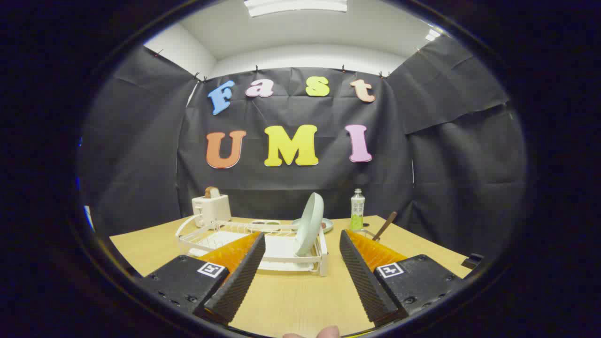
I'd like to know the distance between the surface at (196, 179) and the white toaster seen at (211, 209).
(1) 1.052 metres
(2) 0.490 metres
(2) 0.490 metres
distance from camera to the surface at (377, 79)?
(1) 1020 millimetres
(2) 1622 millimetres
(1) 1020 millimetres
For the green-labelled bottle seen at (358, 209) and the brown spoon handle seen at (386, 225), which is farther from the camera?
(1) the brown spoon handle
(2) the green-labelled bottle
(2) the green-labelled bottle
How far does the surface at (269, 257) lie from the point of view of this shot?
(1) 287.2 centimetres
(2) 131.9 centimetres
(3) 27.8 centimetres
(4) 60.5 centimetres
(3) 27.8 centimetres
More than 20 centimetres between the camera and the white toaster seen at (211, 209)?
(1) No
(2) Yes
(2) Yes
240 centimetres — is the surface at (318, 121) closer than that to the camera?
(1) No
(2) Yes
(2) Yes
